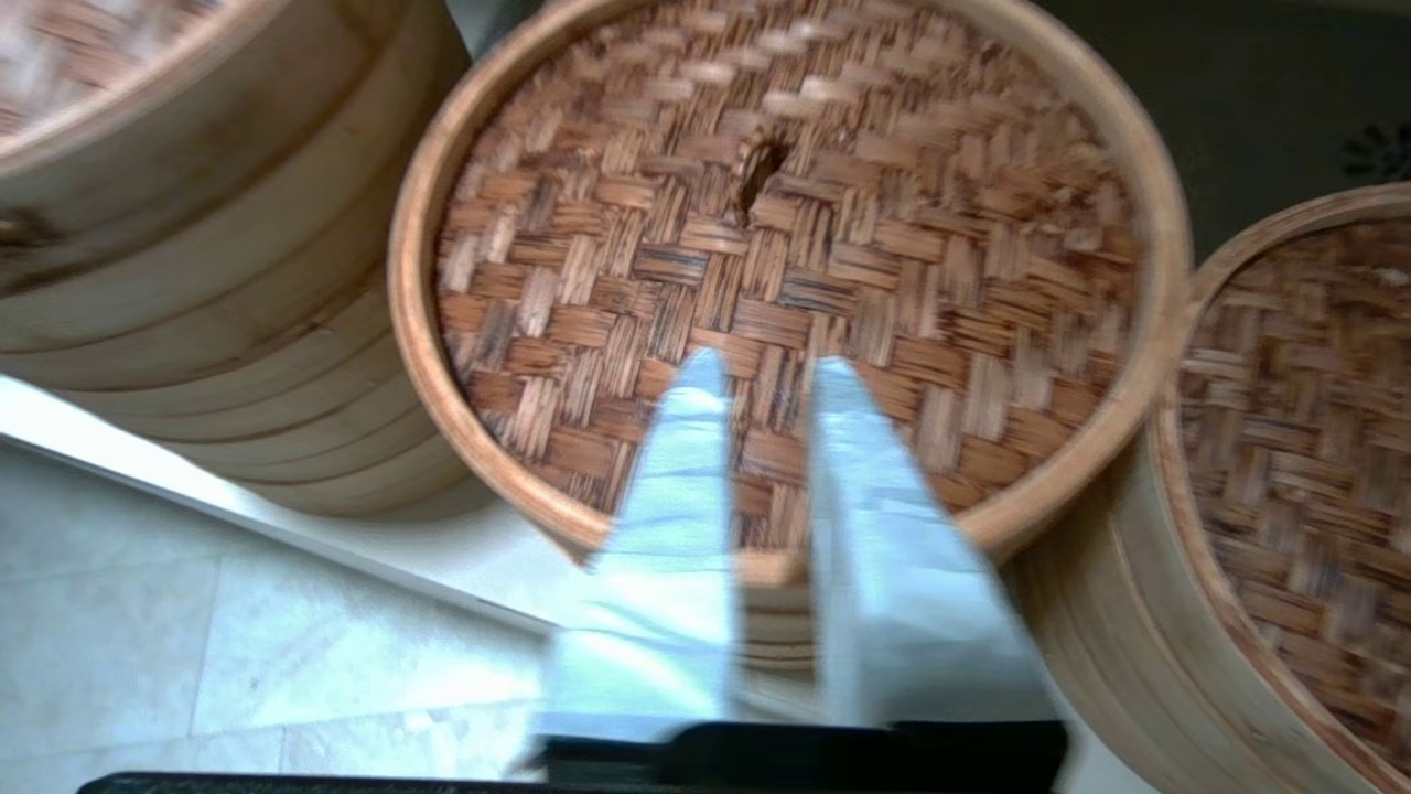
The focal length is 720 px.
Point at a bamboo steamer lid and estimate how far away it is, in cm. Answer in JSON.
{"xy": [781, 183], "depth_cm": 24.8}
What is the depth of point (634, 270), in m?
0.24
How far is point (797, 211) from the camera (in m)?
0.24
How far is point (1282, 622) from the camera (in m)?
0.24
